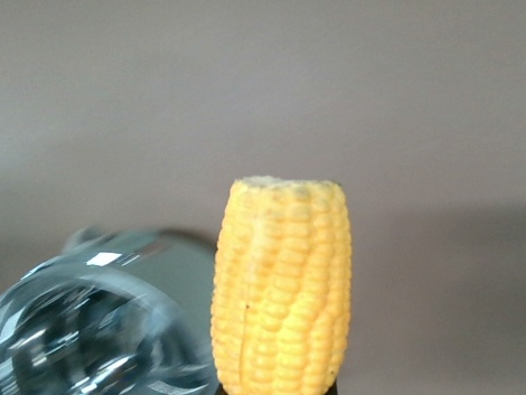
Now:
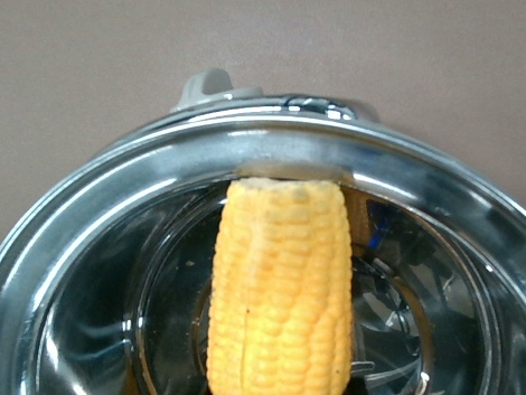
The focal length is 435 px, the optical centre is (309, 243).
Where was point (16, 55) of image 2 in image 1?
[16, 181]
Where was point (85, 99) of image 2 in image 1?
[52, 206]
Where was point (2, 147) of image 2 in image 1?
[9, 229]
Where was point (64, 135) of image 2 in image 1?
[42, 225]
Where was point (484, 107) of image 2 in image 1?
hidden
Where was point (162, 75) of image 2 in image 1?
[92, 197]
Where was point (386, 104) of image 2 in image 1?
[207, 220]
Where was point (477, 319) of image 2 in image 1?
hidden
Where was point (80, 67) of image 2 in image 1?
[49, 190]
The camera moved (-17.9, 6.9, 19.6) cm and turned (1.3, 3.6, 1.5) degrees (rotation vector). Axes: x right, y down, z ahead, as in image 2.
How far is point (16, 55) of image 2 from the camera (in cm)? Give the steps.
Same point in image 1: (16, 181)
Lens distortion: small
Corrected for the turn = (16, 181) rotated by (-1.3, -3.6, -1.5) degrees = (-26, 197)
Parallax in y = 197 − 55 = 142 px
Pixels from centre = 197 − 243 = -46 px
Depth = (focal length × move down − pixels from centre × move ahead) / parallax = (435 × 6.9 − (-46) × 19.6) / 142 = (3001.5 − (-901.6)) / 142 = 3903.1 / 142 = 27.5 cm
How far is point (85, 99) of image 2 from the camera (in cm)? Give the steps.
Same point in image 1: (52, 206)
Lens distortion: small
Corrected for the turn = (52, 206) rotated by (-1.3, -3.6, -1.5) degrees = (13, 222)
Parallax in y = 222 − 99 = 123 px
Pixels from centre = 222 − 243 = -21 px
Depth = (focal length × move down − pixels from centre × move ahead) / parallax = (435 × 6.9 − (-21) × 19.6) / 123 = (3001.5 − (-411.6)) / 123 = 3413.1 / 123 = 27.7 cm
